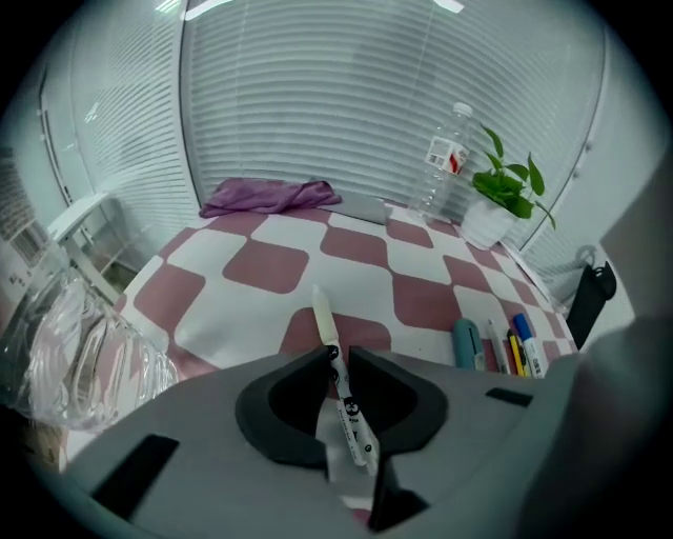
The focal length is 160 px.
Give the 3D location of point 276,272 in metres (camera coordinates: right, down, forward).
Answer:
(-0.063, 0.003, 0.158)

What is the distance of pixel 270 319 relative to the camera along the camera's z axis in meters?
0.12

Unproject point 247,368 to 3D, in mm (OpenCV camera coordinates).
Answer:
(-46, 52, 68)

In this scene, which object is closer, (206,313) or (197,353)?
(197,353)

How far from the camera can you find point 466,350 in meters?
0.11

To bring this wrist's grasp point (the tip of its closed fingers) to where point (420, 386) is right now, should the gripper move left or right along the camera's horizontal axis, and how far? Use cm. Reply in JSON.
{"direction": "right", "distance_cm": 2.6}

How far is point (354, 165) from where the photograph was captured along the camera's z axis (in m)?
0.33

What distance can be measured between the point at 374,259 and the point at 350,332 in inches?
3.93

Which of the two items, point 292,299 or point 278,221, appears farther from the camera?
point 278,221

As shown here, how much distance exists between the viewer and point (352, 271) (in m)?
0.17

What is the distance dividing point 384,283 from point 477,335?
110mm

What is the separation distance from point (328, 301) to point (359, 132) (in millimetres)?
353

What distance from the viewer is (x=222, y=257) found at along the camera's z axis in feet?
0.53

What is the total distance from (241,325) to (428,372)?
132 mm

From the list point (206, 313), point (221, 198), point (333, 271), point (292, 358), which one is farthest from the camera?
point (221, 198)

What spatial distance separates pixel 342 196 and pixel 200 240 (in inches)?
10.23

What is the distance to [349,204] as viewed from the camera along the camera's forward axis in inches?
11.20

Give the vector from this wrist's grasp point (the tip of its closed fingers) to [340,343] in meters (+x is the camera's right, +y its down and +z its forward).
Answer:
(-0.005, 0.010, 0.017)

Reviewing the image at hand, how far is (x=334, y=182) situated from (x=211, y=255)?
31.8 cm

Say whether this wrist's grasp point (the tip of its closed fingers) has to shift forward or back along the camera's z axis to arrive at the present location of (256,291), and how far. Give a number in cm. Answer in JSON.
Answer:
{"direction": "forward", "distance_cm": 2.9}

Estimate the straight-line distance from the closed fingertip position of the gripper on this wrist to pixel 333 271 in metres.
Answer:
0.08

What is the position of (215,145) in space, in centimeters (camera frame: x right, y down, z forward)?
(-31.4, -31.9, 28.7)

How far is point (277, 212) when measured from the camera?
0.769ft

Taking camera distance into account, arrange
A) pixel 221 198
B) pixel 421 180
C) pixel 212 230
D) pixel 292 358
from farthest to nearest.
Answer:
pixel 421 180, pixel 221 198, pixel 212 230, pixel 292 358

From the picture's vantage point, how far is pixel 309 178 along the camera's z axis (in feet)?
1.18

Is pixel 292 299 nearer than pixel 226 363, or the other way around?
pixel 226 363

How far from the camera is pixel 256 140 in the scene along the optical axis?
290 mm
